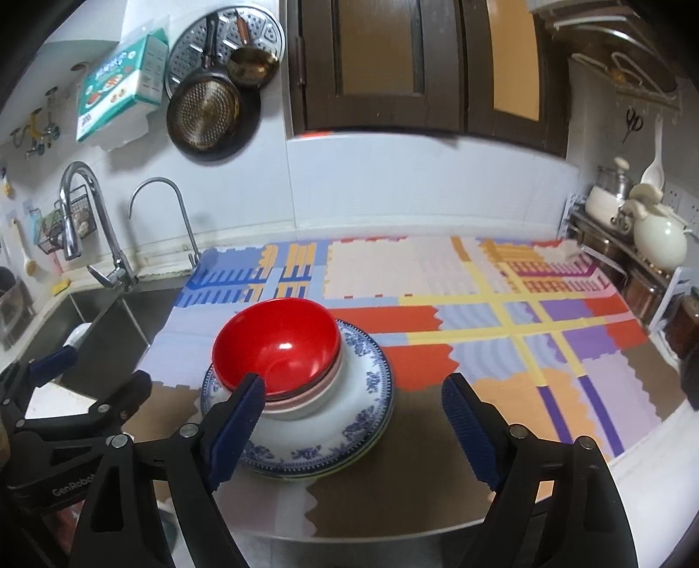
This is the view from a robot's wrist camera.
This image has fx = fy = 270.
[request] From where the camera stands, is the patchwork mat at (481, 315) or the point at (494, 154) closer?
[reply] Going with the patchwork mat at (481, 315).
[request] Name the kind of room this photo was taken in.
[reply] A kitchen
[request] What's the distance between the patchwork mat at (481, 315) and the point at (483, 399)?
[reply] 15.9 centimeters or so.
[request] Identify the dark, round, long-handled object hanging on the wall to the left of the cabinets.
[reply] It is a frying pan.
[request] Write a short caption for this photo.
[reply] Stacked bowls and plates on a colorful kitchen counter
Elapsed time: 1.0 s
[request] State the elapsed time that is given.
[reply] The elapsed time is 1.0 s.
